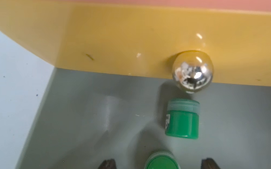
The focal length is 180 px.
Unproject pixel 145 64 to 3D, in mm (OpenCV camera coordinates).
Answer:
(7, -12, 116)

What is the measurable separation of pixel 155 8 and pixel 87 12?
2.8 centimetres

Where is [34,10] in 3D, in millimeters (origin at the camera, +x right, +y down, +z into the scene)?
(-41, -29, 79)

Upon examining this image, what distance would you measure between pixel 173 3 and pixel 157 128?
181 mm

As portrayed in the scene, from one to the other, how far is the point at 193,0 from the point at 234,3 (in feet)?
0.04

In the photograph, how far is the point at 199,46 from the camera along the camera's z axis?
8.4cm

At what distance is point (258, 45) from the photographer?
7.4cm

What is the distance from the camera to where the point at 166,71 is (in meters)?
0.12

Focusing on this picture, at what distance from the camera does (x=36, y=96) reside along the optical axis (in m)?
0.27

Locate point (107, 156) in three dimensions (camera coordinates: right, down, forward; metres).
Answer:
(-0.030, 0.076, 0.223)

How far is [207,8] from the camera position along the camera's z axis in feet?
0.19

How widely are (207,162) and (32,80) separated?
0.842 feet

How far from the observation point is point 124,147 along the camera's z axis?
224 mm

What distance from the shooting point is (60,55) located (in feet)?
0.41

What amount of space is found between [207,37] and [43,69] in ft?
0.83

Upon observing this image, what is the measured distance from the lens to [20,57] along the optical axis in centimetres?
28.5

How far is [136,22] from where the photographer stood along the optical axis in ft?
0.24

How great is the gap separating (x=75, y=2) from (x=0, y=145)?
254 millimetres
